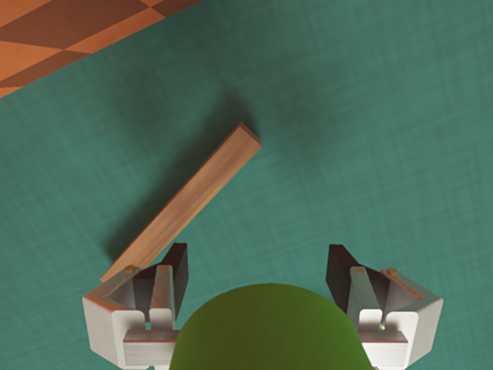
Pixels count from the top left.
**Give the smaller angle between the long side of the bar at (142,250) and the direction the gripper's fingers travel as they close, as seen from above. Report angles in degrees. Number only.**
48

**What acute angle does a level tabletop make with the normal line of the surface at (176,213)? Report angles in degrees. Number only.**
90

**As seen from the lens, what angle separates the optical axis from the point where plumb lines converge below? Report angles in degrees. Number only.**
20

